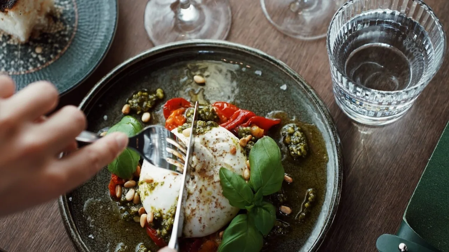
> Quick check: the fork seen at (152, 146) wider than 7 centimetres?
No
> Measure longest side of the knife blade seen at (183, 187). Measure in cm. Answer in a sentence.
The object referred to as the knife blade seen at (183, 187) is roughly 11.4 centimetres long.
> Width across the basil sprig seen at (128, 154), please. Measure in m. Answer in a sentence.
The basil sprig seen at (128, 154) is roughly 0.032 metres across.
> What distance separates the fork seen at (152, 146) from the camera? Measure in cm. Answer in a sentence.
Measured from the camera, the fork seen at (152, 146) is 48.4 centimetres away.
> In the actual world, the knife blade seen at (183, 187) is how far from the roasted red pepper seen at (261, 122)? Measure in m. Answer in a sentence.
A straight line from the knife blade seen at (183, 187) to the roasted red pepper seen at (261, 122) would be 0.096 metres long.
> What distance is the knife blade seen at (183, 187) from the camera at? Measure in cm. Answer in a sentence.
The depth of the knife blade seen at (183, 187) is 48.2 centimetres.
